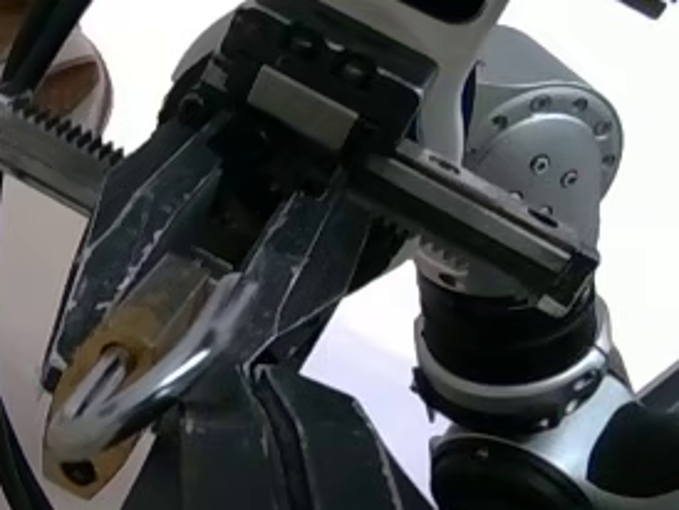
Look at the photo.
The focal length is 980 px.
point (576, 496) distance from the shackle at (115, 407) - 28 cm
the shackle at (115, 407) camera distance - 10 cm
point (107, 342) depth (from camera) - 10 cm
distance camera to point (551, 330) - 34 cm
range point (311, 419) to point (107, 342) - 3 cm
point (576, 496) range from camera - 35 cm
